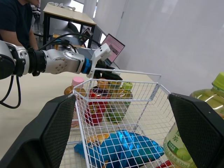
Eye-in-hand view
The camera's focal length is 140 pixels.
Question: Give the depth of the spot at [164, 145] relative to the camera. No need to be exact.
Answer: 236mm.

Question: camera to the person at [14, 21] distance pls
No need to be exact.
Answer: 894mm.

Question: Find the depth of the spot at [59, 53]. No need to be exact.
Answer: 353mm.

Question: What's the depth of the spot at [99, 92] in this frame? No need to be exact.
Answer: 374mm.

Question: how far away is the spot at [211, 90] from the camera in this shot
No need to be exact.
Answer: 181mm.

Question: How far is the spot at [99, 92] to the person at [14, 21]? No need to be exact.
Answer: 919mm.

